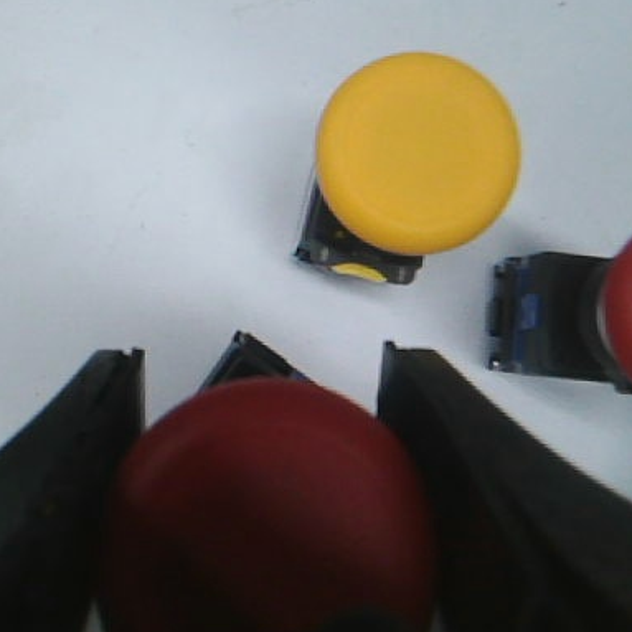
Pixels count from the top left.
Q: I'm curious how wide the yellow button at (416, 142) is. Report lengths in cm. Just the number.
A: 4
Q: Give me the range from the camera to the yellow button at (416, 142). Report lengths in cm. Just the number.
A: 15
